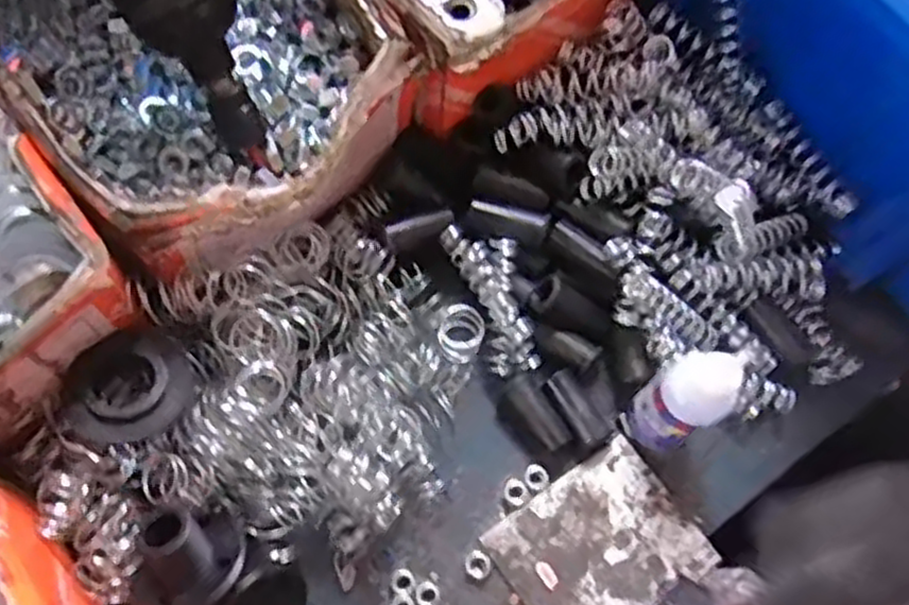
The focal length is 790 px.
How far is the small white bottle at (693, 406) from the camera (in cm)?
29.8
